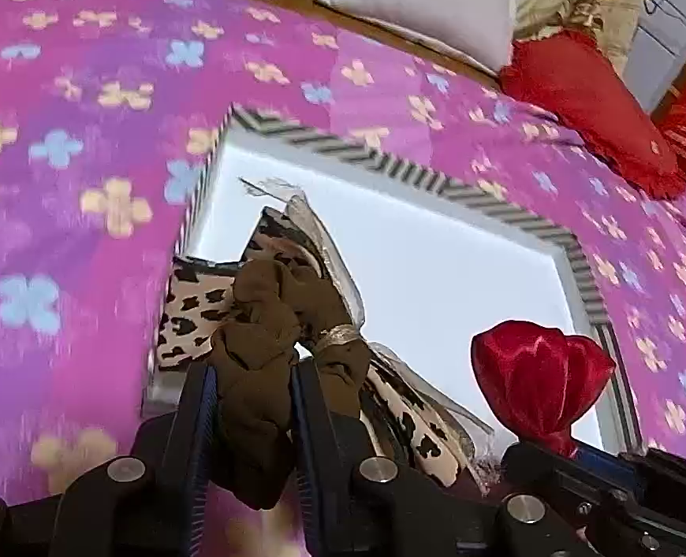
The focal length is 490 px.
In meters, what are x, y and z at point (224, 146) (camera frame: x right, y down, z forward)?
(-0.085, -0.096, 0.335)

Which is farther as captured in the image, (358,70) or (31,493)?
(358,70)

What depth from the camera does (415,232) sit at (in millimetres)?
372

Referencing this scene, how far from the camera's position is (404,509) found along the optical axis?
7.3 centimetres

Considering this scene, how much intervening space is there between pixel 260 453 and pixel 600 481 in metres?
0.123

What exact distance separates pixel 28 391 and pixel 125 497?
16.5 centimetres

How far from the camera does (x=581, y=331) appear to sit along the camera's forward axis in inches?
14.57

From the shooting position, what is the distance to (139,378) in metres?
0.221

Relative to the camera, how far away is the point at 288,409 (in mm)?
117

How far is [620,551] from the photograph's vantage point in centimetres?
11.8

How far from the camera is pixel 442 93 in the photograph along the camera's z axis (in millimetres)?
572

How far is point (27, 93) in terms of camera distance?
1.001ft

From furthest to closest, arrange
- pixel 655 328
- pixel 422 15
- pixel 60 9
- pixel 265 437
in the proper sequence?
pixel 422 15
pixel 655 328
pixel 60 9
pixel 265 437

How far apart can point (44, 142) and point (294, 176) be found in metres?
0.186

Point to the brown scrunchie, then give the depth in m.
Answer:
(282, 321), 0.135 m

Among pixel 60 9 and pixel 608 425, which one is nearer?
pixel 608 425

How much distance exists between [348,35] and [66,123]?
42.7 centimetres

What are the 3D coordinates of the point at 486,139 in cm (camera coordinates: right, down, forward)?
(16.5, -15.1, 51.1)
